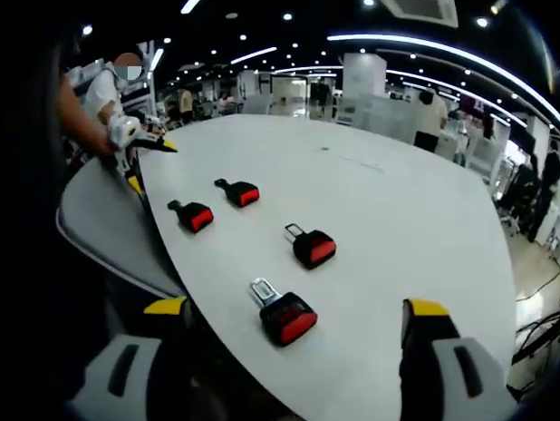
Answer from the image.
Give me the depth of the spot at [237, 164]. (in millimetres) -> 582 millimetres
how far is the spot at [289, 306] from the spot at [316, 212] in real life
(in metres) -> 0.209 metres
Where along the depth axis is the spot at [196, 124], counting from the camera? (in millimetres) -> 1542 millimetres
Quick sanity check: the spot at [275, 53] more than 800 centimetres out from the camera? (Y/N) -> N
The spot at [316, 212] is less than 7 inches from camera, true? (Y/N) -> N
